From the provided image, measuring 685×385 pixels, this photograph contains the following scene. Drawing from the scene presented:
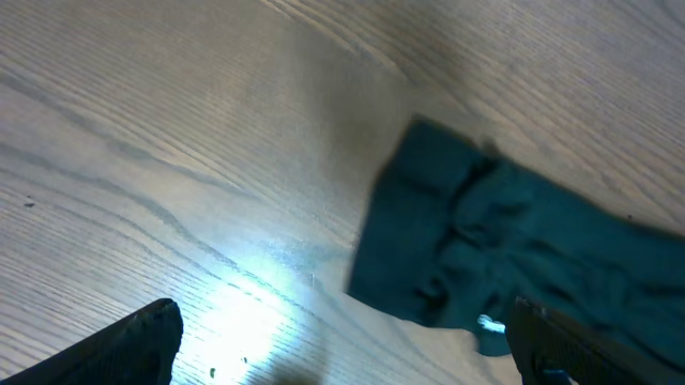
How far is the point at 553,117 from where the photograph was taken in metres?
0.383

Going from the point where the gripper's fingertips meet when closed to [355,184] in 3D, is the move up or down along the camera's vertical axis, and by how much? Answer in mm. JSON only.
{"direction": "up", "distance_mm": 42}

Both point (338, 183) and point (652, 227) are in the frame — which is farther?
point (652, 227)

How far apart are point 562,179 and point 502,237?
0.096 metres

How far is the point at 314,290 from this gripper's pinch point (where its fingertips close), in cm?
26.3

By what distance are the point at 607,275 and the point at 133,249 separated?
496 millimetres

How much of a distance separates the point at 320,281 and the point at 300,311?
0.116 ft

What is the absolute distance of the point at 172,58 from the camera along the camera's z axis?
34.8cm

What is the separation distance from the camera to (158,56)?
0.347m

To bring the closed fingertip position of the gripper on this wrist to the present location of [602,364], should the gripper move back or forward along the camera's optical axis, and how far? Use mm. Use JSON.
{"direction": "back", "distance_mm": 33}

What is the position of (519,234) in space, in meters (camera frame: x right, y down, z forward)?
(0.187, 0.045, 0.370)

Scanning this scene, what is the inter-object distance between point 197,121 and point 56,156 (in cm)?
13.7

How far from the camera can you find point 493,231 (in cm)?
36.8

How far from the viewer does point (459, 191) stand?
1.205 ft

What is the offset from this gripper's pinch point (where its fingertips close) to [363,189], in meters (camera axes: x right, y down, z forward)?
(0.020, -0.037, 0.263)

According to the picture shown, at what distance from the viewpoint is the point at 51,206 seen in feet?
1.081

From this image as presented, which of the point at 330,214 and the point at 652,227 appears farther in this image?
the point at 652,227

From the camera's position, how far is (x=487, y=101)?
37.7 centimetres

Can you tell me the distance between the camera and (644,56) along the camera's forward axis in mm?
397

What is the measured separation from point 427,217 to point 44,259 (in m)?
0.375

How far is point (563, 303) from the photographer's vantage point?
37.1 centimetres

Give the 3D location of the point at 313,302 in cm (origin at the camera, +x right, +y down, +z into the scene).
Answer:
(-3.2, 10.9, 34.7)

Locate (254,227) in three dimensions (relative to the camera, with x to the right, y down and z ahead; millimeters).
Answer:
(-90, 34, 346)

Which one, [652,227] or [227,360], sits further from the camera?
[652,227]

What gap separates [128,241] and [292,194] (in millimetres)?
164
